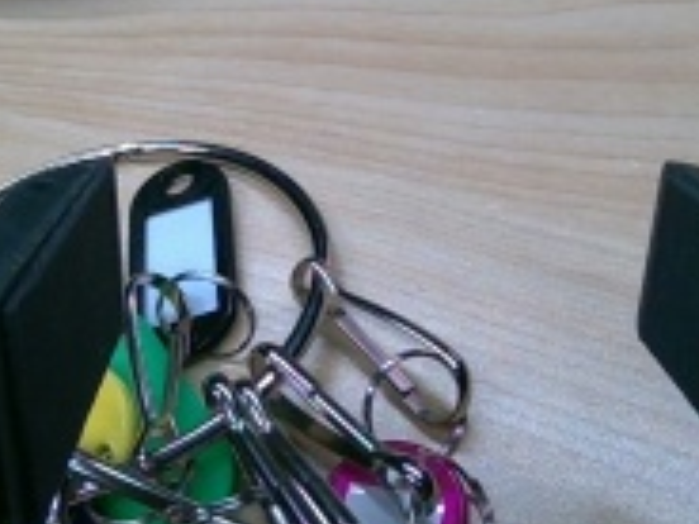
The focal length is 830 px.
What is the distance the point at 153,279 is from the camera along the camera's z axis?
14.4 cm

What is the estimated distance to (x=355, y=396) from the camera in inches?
5.44

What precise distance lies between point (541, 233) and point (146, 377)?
75 mm

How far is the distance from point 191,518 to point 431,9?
0.437 ft

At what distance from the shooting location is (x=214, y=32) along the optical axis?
0.205 meters

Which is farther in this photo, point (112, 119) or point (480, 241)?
point (112, 119)

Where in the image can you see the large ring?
(161, 149)

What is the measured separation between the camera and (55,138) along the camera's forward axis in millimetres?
189

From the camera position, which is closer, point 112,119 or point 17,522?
point 17,522

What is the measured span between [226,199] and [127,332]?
0.040 m

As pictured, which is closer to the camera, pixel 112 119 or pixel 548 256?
pixel 548 256

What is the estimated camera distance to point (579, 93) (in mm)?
175

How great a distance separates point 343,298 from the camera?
14.1 cm

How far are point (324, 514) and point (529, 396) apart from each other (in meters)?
0.041

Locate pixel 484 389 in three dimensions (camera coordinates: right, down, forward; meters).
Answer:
(0.022, 0.020, 0.137)

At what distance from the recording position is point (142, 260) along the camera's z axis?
157mm

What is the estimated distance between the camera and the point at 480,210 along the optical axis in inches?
6.27

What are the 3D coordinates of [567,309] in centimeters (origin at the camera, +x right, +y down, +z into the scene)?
(3.7, 0.8, 14.4)
